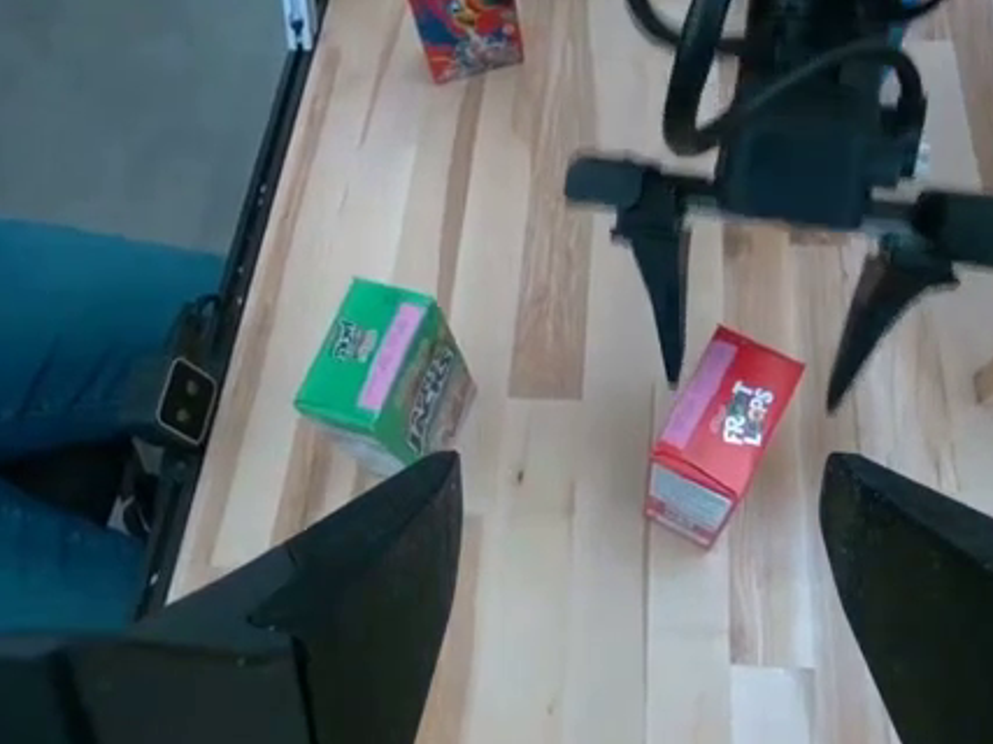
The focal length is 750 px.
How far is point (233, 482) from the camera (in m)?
0.457
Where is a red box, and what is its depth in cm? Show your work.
Position in the image: (736, 396)
Endpoints: (671, 415), (758, 458)
Span in the image = √((758 - 671)² + (458 - 415)²) = 97 px
Actual span ≈ 4.2 cm
Distance from the camera = focal length × actual span / span in the image = 750 × 4.2 / 97 = 32.5 cm
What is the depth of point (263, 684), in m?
0.052
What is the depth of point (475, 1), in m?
0.527
